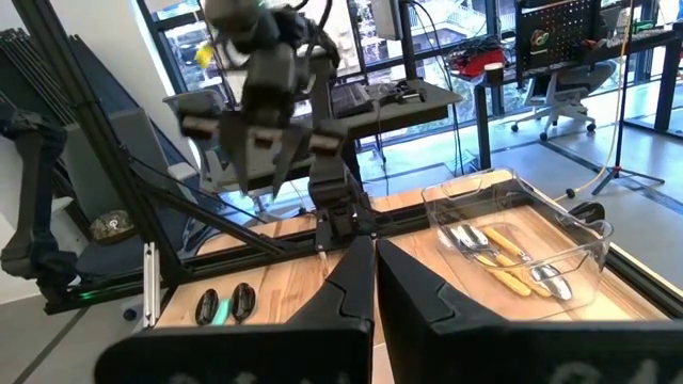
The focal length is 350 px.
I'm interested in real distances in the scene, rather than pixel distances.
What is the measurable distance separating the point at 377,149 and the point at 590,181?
1.881 meters

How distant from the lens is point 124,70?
293.6 centimetres

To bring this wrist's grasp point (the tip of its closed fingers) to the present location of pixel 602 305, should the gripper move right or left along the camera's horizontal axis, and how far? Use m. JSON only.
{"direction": "right", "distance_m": 0.314}

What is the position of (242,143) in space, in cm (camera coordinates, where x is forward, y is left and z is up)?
(36.6, 11.2, 5.1)

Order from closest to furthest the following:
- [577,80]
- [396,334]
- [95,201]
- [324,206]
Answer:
1. [396,334]
2. [324,206]
3. [95,201]
4. [577,80]

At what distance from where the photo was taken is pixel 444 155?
3165mm

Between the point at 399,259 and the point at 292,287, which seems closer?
the point at 399,259

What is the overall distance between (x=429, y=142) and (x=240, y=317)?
3258mm

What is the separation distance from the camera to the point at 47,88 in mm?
2336

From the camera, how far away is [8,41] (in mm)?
2235

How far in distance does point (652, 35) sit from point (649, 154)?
84.5 centimetres

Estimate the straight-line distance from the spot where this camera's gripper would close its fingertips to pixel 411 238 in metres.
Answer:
0.578

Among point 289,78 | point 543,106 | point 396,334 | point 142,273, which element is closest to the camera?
point 396,334

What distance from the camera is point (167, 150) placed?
8.919 feet

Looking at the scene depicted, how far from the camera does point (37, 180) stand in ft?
2.208

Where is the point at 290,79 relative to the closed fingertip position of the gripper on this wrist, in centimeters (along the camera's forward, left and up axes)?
(24.1, 6.9, 13.2)

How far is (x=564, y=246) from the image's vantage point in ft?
1.804

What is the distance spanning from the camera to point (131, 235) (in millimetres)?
1762

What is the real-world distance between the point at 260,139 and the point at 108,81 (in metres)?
3.143

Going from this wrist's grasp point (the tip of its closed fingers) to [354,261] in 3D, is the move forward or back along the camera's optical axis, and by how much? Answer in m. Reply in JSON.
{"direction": "back", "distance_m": 0.025}

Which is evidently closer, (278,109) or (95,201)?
(278,109)

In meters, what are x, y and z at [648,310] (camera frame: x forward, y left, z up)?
(0.414, -0.363, -0.145)

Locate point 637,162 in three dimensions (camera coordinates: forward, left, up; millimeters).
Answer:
(2417, -2044, 204)

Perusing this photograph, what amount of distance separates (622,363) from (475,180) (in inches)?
30.75

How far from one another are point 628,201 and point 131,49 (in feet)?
12.666

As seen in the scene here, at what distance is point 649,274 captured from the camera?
0.440 m

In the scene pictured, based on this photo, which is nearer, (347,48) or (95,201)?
(95,201)
